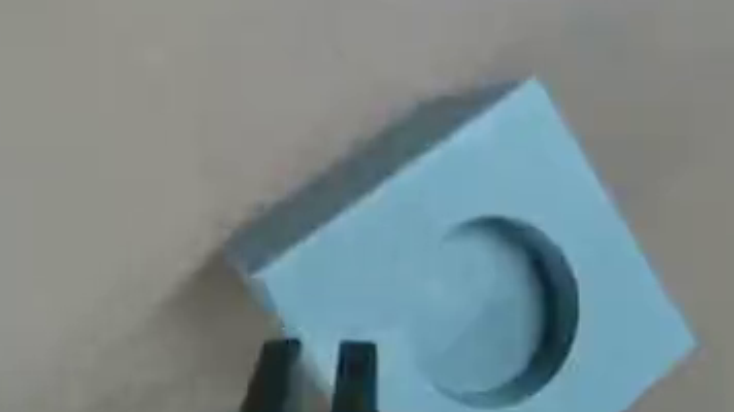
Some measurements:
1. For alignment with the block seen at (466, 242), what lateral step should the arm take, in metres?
0.035 metres right.
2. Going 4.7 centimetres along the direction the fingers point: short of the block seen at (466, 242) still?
Yes.
